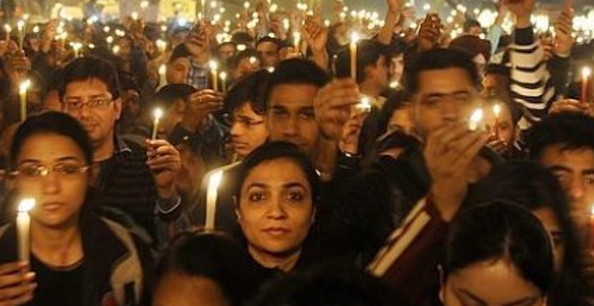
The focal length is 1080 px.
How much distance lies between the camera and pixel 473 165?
3.76 m

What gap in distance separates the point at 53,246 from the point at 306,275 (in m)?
1.82

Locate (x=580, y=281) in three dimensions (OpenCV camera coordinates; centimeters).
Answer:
(83, 38, 316)

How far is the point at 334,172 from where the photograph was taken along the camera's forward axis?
4.97m

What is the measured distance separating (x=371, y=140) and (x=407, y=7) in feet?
38.5

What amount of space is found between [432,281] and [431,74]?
1.92 metres

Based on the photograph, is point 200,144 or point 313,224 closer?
point 313,224

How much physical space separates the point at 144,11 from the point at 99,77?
2494 cm

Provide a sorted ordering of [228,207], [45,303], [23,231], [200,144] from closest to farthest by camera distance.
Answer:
[23,231], [45,303], [228,207], [200,144]

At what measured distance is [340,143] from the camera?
533 centimetres

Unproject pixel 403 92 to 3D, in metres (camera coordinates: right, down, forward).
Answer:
(0.57, -0.32, 5.81)

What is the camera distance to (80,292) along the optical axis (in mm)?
3752

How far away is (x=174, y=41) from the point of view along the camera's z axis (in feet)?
61.2

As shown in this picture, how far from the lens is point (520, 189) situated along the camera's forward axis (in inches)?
133

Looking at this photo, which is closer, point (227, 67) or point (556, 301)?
point (556, 301)

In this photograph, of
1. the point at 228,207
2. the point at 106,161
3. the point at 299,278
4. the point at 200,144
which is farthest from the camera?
the point at 200,144

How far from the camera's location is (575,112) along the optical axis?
4.83 meters

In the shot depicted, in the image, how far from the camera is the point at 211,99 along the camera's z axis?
21.8 feet

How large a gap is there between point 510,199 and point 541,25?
642 inches

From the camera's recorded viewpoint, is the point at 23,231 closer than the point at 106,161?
Yes

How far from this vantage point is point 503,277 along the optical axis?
8.94 ft

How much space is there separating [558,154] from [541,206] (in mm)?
1141

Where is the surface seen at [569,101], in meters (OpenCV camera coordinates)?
(1.54, -0.29, 6.10)
